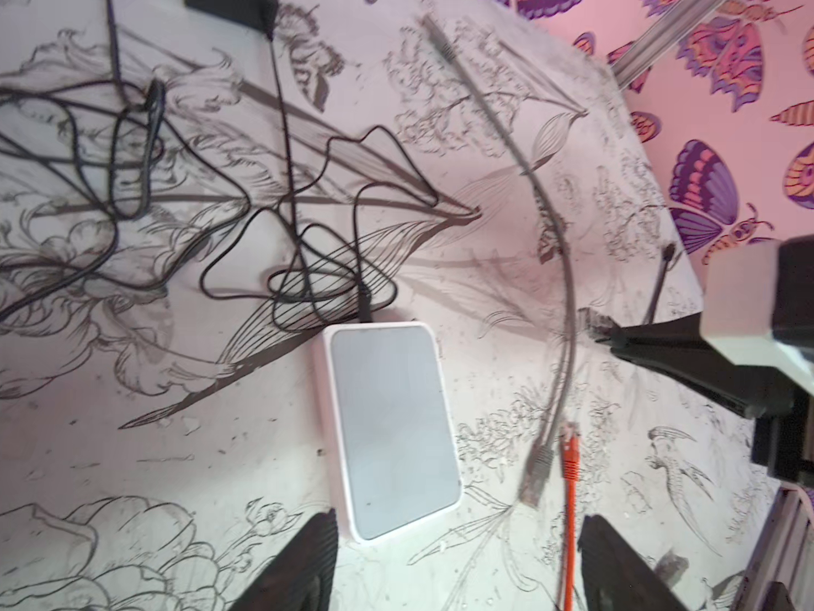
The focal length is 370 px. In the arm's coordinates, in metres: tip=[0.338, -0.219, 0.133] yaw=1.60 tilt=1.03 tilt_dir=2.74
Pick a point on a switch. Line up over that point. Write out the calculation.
Switch: pixel (393, 431)
Going straight down, the gripper lands at: (311, 523)
Error right in the picture ≈ 0.030 m
Error up in the picture ≈ 0.041 m
Picture right, in the arm's axes = (cos(yaw), sin(yaw)) = (cos(1.60), sin(1.60)) = (-0.029, 1.000)
Picture up, in the arm's axes = (-sin(yaw), cos(yaw)) = (-1.000, -0.029)
Move = error right × picture right + error up × picture up = 0.030 × (-0.029, 1.000) + 0.041 × (-1.000, -0.029) = (-0.042, 0.029) m
Target = tip + move = (0.338, -0.219) + (-0.042, 0.029) = (0.296, -0.190) m
Distance to move = √((-0.042)² + 0.029²) = 0.051 m
Lined up before the move (within 0.02 m)? 0.051 ≥ 0.02, so no
